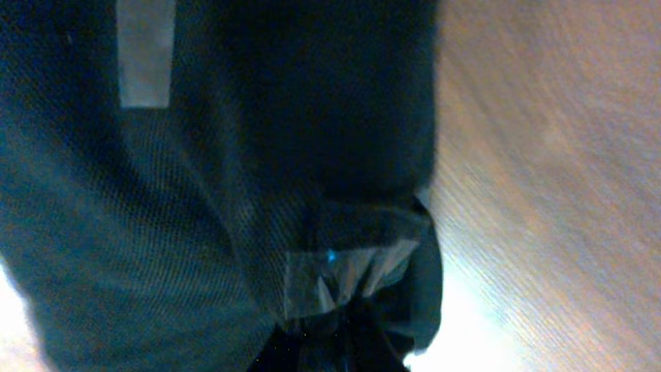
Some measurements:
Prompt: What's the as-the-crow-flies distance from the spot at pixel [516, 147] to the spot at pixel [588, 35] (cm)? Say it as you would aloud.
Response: Four centimetres.

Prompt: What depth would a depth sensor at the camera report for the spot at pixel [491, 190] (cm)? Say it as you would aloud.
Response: Thirteen centimetres.

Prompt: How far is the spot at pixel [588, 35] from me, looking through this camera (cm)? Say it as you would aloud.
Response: Eleven centimetres.

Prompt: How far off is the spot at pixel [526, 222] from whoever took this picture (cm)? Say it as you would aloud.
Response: Thirteen centimetres.

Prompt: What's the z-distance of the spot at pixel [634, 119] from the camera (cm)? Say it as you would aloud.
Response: Eleven centimetres.

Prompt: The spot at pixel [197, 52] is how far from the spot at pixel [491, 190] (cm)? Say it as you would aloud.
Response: Twelve centimetres.

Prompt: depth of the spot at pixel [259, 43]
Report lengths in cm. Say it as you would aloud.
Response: Eleven centimetres.

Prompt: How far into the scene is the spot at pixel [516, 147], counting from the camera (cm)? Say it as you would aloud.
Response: Twelve centimetres.

